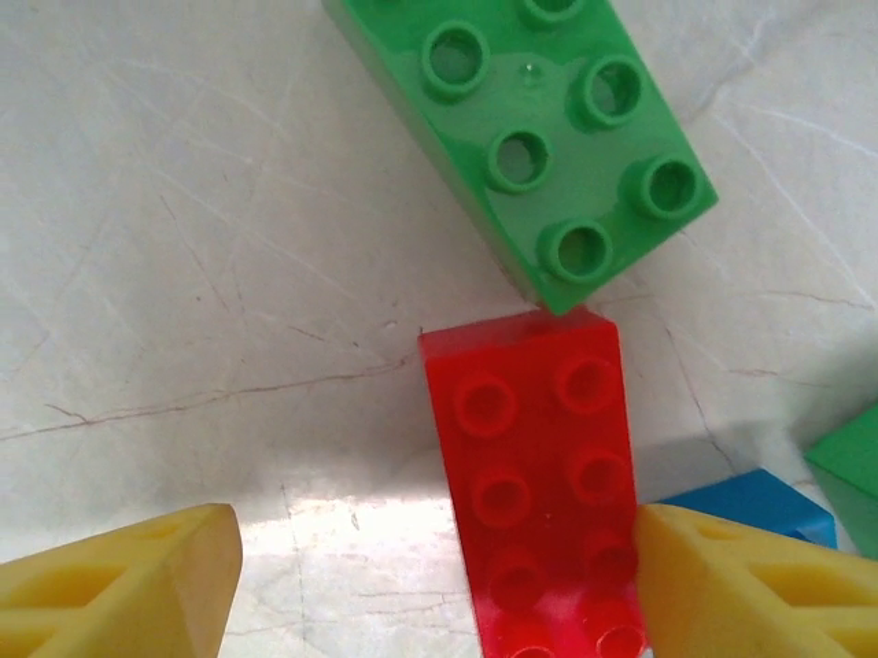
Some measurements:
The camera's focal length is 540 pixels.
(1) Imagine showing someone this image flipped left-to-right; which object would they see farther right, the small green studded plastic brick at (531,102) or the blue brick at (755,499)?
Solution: the small green studded plastic brick
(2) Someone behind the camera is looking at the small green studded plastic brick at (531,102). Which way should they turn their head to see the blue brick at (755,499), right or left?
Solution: right
